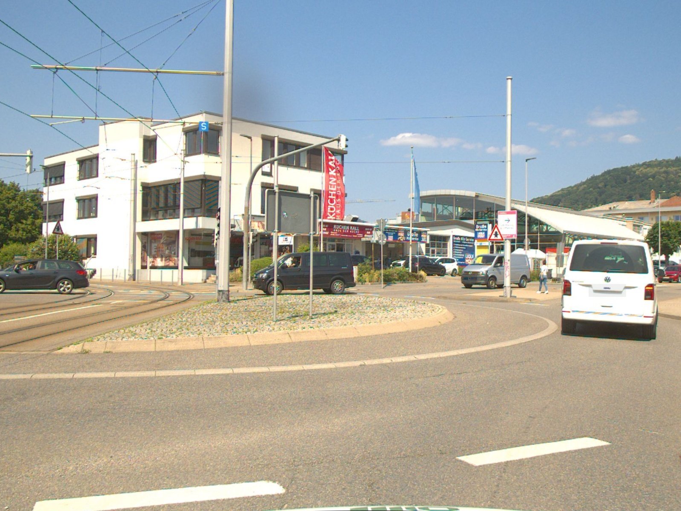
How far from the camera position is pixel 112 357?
10.4 m

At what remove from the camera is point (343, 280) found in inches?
1299

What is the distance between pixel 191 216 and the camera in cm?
4960

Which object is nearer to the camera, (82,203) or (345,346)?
(345,346)

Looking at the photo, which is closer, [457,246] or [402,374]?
[402,374]

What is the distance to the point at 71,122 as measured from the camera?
22.5 m

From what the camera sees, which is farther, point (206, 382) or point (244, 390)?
point (206, 382)

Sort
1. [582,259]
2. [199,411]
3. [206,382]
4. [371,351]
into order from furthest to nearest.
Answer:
[582,259] > [371,351] > [206,382] > [199,411]

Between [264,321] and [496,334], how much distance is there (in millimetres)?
4760

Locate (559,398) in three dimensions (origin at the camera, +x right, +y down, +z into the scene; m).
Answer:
(2.44, 1.52, 7.58)

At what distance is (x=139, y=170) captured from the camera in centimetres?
5333

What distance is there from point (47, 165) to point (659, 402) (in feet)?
235

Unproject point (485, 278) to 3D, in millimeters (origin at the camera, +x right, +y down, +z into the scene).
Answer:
(8142, 1236, 38373)

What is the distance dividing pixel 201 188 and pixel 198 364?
4034cm

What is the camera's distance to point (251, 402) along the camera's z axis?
23.7 feet

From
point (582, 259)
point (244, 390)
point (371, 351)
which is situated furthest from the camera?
point (582, 259)

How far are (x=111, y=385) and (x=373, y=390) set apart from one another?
10.3 ft

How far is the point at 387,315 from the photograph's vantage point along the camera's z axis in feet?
50.7

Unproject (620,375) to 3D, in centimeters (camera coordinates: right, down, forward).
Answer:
(381, 155, 920)

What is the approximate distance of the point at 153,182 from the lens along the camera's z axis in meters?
53.3

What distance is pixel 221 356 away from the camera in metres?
10.5

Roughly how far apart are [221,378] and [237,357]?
1.47 m

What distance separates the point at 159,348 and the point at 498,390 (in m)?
5.86
